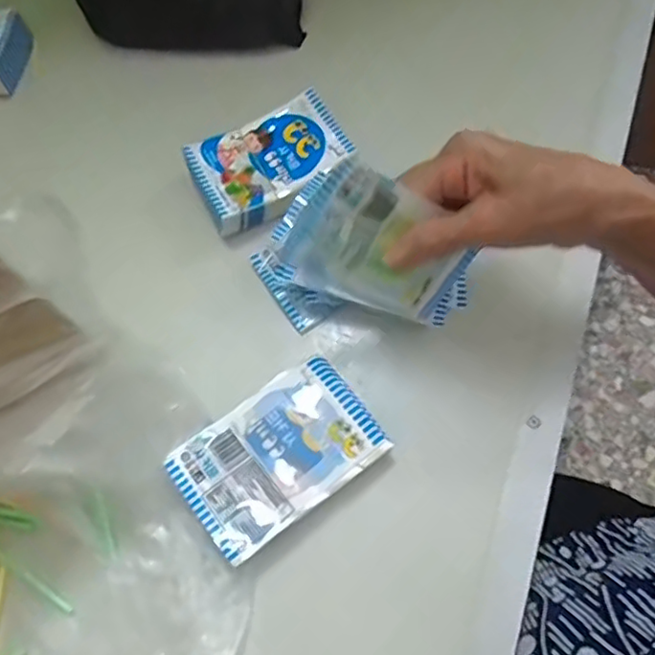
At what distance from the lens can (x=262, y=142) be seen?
1.457 ft

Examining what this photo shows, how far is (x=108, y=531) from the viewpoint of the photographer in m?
0.35

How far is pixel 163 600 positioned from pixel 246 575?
0.155ft

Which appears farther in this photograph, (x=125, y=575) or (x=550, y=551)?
(x=550, y=551)

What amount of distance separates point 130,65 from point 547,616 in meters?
0.51

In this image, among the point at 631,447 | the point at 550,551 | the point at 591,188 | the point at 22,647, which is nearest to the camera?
the point at 591,188

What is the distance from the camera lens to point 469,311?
40.8cm

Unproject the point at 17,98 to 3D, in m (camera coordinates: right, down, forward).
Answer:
(-0.252, -0.187, 0.508)

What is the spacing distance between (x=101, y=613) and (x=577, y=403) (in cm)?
87.9

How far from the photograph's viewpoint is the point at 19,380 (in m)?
0.31

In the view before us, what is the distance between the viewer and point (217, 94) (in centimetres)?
51.8

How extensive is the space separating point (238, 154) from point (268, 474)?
0.734 ft

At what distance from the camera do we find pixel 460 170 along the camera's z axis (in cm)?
30.9

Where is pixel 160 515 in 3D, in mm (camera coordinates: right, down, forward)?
(-95, 107, 356)

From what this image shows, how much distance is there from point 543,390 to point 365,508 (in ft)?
0.42

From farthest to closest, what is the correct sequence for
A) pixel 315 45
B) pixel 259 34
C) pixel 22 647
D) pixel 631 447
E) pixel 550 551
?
1. pixel 631 447
2. pixel 315 45
3. pixel 259 34
4. pixel 550 551
5. pixel 22 647

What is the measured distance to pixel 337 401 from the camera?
358mm

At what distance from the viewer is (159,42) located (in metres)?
0.50

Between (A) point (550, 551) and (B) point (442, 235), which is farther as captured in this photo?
(A) point (550, 551)

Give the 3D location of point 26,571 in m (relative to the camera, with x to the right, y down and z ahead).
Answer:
(-0.169, 0.137, 0.351)

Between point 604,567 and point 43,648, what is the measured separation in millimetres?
347

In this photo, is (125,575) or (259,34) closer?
(125,575)

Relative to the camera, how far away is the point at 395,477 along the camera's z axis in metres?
0.37
